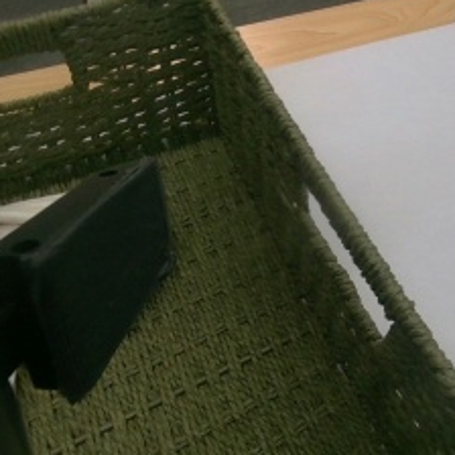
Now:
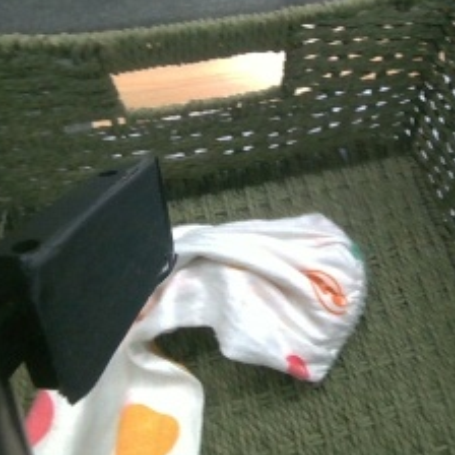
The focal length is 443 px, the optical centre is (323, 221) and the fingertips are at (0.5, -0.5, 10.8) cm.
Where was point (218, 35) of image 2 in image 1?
out of view
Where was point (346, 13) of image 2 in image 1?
[101, 12]
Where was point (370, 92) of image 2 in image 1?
[163, 82]
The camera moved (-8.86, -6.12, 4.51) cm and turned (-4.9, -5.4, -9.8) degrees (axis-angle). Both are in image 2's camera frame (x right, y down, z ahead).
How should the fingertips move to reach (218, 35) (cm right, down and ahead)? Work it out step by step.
Match in image 1: out of view, so can't triangulate
Depth ≈ 18.8 cm
Right of the camera = (x - centre x) * depth / focal length = (218 - 323) * 18.8 / 443 = -4.5 cm
Down from the camera = (y - centre y) * depth / focal length = (35 - 221) * 18.8 / 443 = -7.9 cm
From the fingertips = (right, down, depth) - fingertips = (-4.5, -7.9, 18.8) - (0.5, -0.5, 10.8) = (-5.0, -7.4, 8.0) cm
Would closing now pinch that exact spot? no
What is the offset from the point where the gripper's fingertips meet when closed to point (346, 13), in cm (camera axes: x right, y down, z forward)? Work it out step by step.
Match in image 1: (101, 12)
Lens distortion: small
Corrected for the turn = (101, 12) rotated by (4.9, 5.4, 9.8) degrees = (183, -59)
Disparity in x = 183 - 346 = -163 px
Pixels from centre = 183 - 323 = -140 px
Depth = (focal length * move right - pixels from centre * move ahead) / disparity = (443 * (-8.86) - (-140) * 4.51) / (-163) = (-3924.98 - (-631.4)) / (-163) = -3293.58 / (-163) = 20.2 cm
Right of the camera = (x - centre x) * depth / focal length = (346 - 323) * 20.2 / 443 = 1.0 cm
Down from the camera = (y - centre y) * depth / focal length = (13 - 221) * 20.2 / 443 = -9.5 cm
From the fingertips = (right, down, depth) - fingertips = (1.0, -9.5, 20.2) - (0.5, -0.5, 10.8) = (0.5, -9.0, 9.4) cm
Would closing now pinch that exact spot? no
